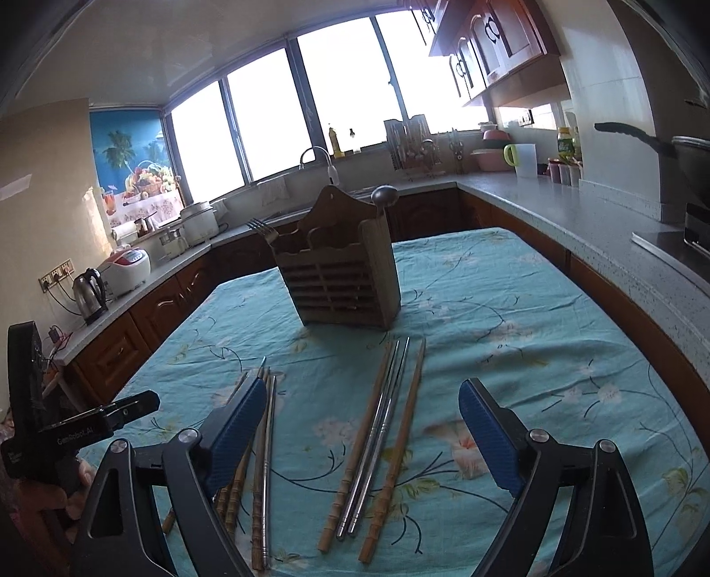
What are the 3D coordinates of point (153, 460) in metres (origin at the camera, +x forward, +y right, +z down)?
(0.054, -0.062, 0.047)

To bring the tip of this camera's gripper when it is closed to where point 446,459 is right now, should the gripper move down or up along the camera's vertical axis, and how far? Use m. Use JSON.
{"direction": "down", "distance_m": 0.078}

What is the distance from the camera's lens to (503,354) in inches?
9.60

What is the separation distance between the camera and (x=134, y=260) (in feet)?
3.26

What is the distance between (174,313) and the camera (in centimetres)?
113.0

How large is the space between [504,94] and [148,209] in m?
2.55

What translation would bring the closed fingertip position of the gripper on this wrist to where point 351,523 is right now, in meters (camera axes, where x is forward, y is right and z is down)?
(0.012, -0.007, 0.111)

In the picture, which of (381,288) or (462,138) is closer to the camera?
(381,288)

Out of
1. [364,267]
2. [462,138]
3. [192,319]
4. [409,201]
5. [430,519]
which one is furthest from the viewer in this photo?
[462,138]

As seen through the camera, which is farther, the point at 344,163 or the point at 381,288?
the point at 344,163

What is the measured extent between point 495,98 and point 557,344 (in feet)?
5.31

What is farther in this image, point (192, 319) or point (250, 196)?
point (250, 196)

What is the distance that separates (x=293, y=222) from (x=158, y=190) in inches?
58.04

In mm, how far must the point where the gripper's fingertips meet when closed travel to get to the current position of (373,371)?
157

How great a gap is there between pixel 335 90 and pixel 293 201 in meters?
0.92

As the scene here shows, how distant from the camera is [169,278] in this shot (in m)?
1.13

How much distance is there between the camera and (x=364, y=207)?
333 mm

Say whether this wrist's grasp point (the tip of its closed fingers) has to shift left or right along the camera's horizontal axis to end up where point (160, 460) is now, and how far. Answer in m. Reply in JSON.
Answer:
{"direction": "left", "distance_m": 0.060}

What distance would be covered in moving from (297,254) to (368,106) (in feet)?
6.04

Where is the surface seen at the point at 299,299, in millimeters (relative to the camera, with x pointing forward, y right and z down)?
(384, -88, -7)

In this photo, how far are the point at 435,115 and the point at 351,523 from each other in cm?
211.2

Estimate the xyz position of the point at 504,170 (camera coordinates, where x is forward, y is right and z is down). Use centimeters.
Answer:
(127.8, 82.4, -76.9)

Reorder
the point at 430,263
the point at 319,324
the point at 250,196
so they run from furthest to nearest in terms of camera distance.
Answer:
the point at 250,196, the point at 430,263, the point at 319,324

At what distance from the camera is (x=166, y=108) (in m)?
1.54

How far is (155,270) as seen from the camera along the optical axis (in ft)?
4.35

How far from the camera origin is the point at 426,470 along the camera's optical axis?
6.65 inches

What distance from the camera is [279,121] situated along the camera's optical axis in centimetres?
169.8
